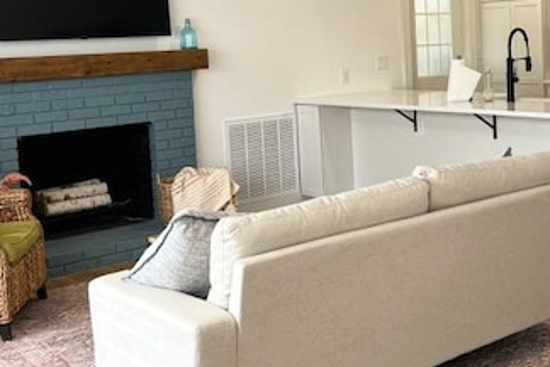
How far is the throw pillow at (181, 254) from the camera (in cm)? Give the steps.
Edges: (191, 210), (172, 291)
True size: about 26.6 cm
Apparent size = sqrt((191 - 172)^2 + (291 - 210)^2) = 83 px
Focal length: about 840 px
Depth = focal length * true size / apparent size = 840 * 26.6 / 83 = 269.2 cm
